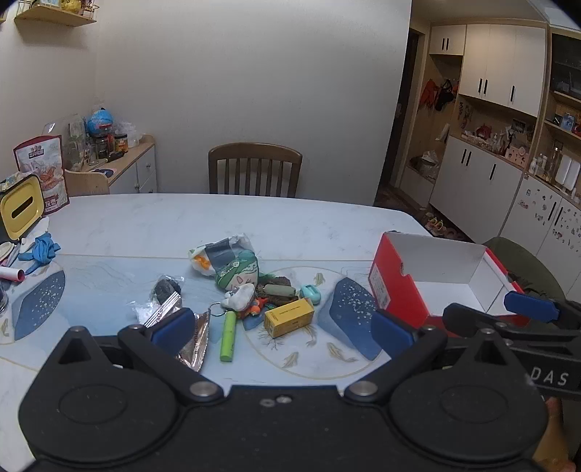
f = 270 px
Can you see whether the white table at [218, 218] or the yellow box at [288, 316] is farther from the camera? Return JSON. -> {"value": "white table"}
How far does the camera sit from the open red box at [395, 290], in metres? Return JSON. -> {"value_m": 0.387}
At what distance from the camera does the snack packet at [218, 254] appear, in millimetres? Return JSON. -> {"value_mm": 453}
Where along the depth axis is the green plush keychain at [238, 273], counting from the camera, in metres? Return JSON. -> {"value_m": 0.416}
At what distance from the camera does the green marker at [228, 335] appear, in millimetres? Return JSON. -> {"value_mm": 346}
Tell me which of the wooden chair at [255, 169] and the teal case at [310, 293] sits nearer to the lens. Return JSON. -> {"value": "teal case"}
